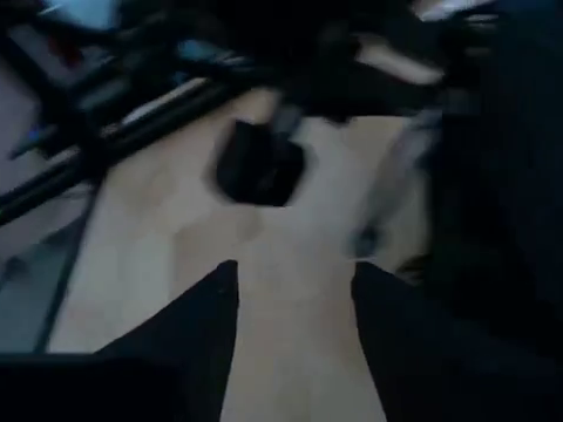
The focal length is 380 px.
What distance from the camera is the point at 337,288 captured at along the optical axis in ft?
0.774

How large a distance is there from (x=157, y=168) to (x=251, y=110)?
13.5 centimetres

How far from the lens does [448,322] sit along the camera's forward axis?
2.84 inches

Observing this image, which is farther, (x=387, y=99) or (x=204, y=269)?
(x=204, y=269)

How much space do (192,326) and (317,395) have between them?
151 mm

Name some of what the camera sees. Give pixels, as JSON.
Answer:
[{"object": "backpack", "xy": [536, 176]}]

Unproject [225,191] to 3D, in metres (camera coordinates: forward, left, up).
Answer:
(0.189, 0.028, 0.010)

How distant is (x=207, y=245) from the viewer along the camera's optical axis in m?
0.318

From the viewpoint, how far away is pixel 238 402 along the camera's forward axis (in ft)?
0.683

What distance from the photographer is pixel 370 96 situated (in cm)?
18.3

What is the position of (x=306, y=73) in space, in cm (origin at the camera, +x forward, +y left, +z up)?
(17.8, -1.1, 6.4)

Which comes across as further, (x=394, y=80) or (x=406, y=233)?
(x=406, y=233)

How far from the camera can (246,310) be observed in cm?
25.3

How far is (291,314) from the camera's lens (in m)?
0.236

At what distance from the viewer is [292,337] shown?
22.4 centimetres

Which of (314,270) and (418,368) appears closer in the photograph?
(418,368)

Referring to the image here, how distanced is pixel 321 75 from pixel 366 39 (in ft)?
0.079

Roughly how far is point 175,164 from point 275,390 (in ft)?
1.026
